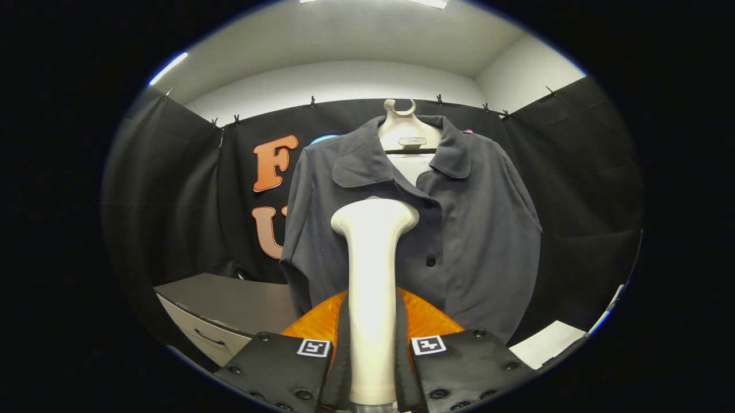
which farther the steamer at (373,275) vs pixel (235,156):
pixel (235,156)
sensor-to-pixel (418,128) distance:
31.1 centimetres
depth reading for pixel (227,125):
90.8 centimetres
distance pixel (373,85) to the steamer at (373,275):
158.1 centimetres
depth reading for pixel (311,134):
98.1 centimetres
estimated depth of pixel (359,156):
27.8 centimetres
depth reading for pixel (326,344):
6.3 centimetres
